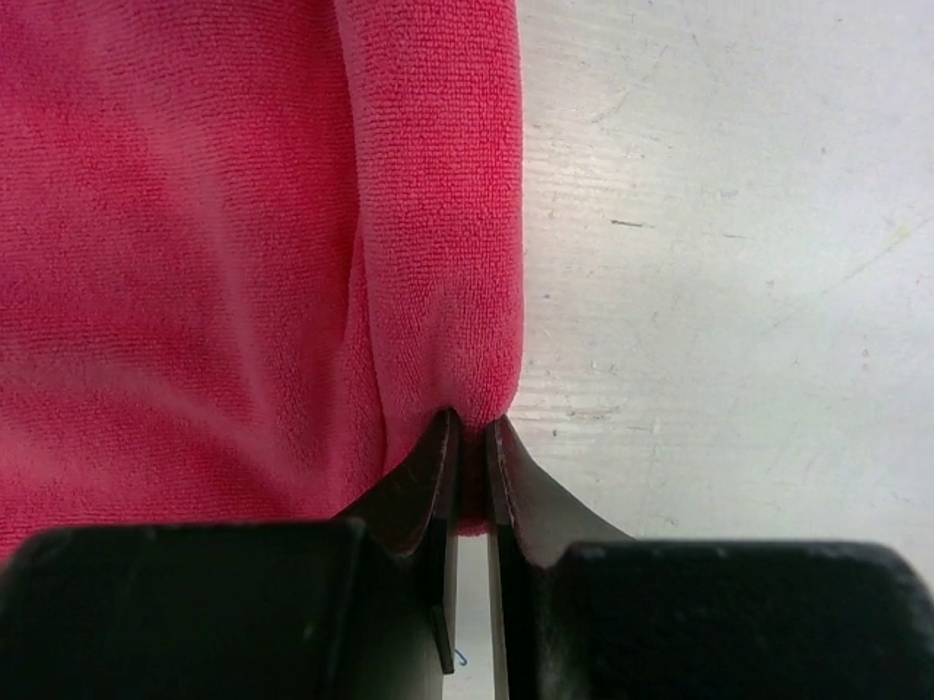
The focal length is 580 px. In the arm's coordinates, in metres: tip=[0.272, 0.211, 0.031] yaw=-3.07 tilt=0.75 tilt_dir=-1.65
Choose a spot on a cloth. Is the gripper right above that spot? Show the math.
Cloth: pixel (260, 210)
Spot straight below the gripper: (463, 408)
Error right in the picture ≈ -0.052 m
Error up in the picture ≈ 0.055 m
Picture right, in the arm's axes = (cos(yaw), sin(yaw)) = (cos(-3.07), sin(-3.07)) = (-0.997, -0.072)
Picture up, in the arm's axes = (-sin(yaw), cos(yaw)) = (0.072, -0.997)
Move = error right × picture right + error up × picture up = -0.052 × (-0.997, -0.072) + 0.055 × (0.072, -0.997) = (0.056, -0.051) m
New position = tip + move = (0.272, 0.211) + (0.056, -0.051) = (0.328, 0.160) m
Distance to move = √(0.056² + (-0.051)²) = 0.076 m
Lined up (within 0.02 m)? 0.076 ≥ 0.02, so no
